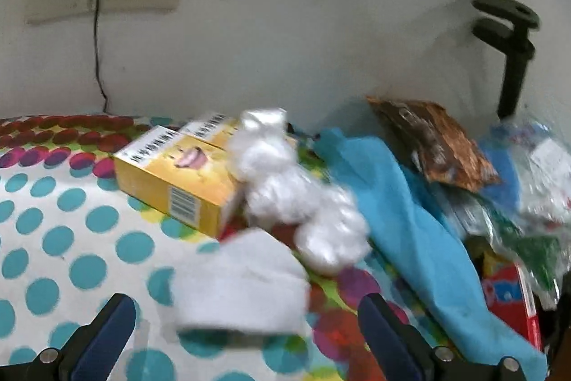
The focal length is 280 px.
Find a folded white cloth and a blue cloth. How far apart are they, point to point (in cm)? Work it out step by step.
Folded white cloth: pixel (239, 294), depth ≈ 10.9 cm
Blue cloth: pixel (420, 236), depth ≈ 15.4 cm
Difference across the image ≈ 11.6 cm
Depth difference = 15.4 − 10.9 = 4.5 cm
Straight-line distance = √(difference across the image² + depth difference²) = √(11.6² + 4.5²) = 12.4 cm
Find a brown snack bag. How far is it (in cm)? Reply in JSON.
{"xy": [433, 145], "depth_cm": 19.0}
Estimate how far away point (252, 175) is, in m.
0.158
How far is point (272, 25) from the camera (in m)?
0.214
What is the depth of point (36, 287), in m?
0.124
